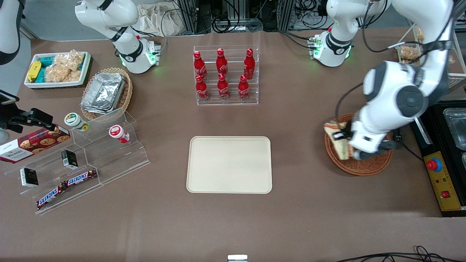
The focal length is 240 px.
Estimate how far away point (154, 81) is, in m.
1.272
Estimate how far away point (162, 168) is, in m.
1.087
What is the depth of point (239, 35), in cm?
134.5
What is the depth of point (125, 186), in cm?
106.4
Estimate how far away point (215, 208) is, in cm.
101.2
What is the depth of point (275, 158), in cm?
108.0
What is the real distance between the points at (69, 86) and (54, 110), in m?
0.145
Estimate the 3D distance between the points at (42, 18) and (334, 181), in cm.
324.2
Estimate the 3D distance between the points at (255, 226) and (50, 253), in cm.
83.5
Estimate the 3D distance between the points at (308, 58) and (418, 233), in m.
0.919
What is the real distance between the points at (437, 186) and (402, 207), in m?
0.169
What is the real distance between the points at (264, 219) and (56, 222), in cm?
87.5
